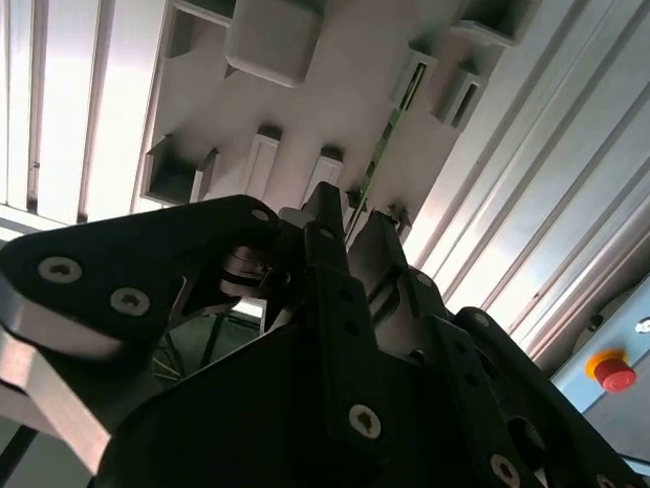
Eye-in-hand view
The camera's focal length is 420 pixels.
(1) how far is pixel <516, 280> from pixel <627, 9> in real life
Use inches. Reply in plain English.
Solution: Approximately 8.4 inches.
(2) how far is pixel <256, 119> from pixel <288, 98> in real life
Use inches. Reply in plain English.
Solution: Approximately 1.1 inches.
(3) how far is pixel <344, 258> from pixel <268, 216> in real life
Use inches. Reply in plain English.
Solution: Approximately 1.0 inches.
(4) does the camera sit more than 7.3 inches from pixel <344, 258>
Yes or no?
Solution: no
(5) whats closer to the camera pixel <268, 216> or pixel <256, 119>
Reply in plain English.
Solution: Looks like pixel <268, 216>.
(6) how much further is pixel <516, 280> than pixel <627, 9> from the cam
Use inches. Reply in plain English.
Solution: About 4.3 inches further away.
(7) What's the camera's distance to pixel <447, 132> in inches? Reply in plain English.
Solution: It's about 11.6 inches away.
